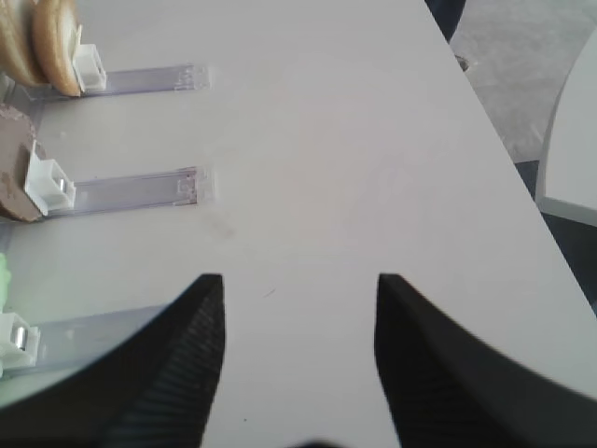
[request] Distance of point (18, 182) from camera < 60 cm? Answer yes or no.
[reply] yes
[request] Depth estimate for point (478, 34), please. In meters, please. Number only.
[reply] 1.790
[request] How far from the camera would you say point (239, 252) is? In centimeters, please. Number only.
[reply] 35.9
